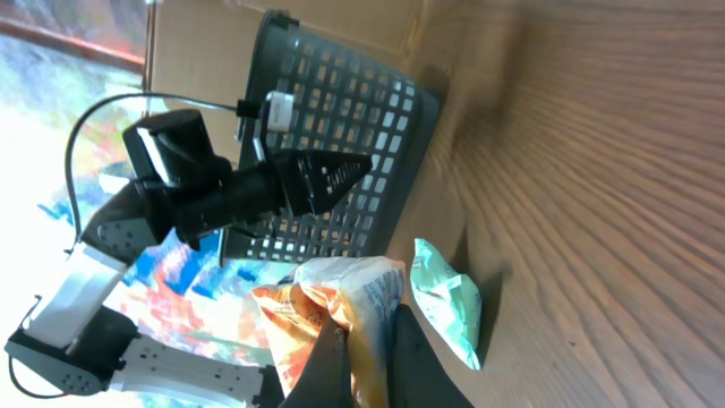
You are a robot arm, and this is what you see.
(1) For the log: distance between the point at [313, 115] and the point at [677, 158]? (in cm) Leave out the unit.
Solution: 41.0
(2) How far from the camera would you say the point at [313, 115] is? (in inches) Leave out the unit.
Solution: 20.2
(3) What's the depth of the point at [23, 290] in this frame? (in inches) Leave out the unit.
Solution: 42.2
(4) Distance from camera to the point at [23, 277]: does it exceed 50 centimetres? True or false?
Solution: true
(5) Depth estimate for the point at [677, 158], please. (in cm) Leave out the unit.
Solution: 18.5
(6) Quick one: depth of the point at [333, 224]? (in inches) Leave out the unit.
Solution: 23.9
